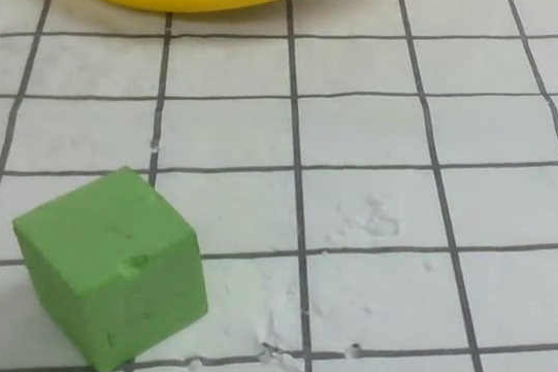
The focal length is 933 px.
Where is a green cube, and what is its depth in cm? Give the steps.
Position in the image: (112, 266)
Edges: (75, 188), (157, 343)
Size in the image = √((157 - 75)² + (343 - 188)²) = 175 px
Real size ≈ 4.6 cm
Distance = focal length · real size / size in the image = 933 · 4.6 / 175 = 24.5 cm
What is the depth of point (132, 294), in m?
0.235
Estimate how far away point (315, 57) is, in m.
0.357
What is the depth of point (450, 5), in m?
0.390
